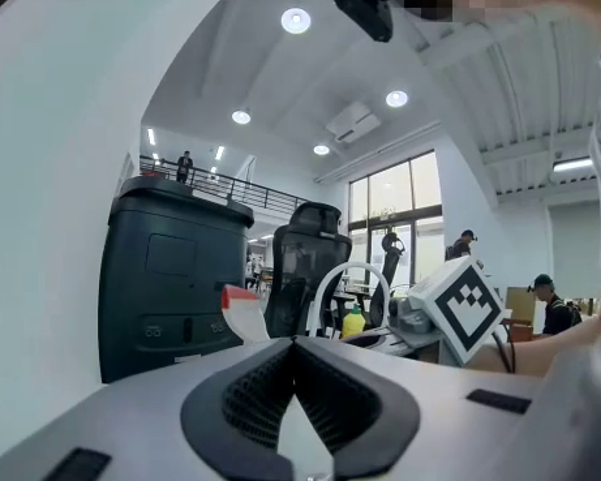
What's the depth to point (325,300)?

~106.5 centimeters

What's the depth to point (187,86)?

~367.2 centimeters

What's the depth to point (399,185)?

~522.3 centimeters

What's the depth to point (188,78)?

~348.9 centimeters

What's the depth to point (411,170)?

~491.0 centimeters

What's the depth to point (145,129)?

~421.3 centimeters

